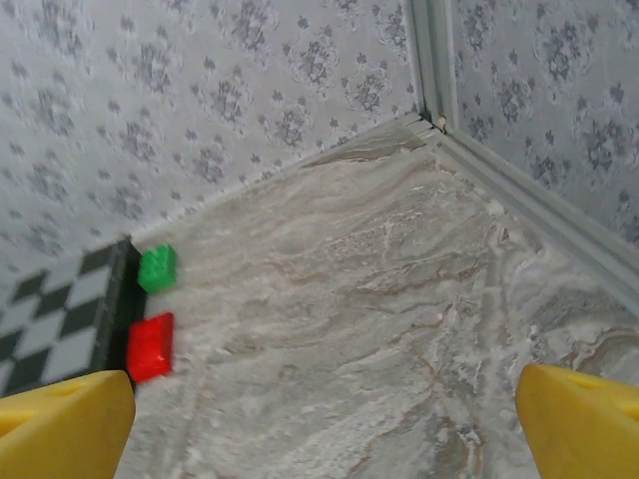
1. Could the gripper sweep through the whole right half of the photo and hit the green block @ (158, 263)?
No.
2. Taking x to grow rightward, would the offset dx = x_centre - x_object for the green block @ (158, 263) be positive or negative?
Positive.
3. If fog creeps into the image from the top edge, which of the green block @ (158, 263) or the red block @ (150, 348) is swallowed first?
The green block.
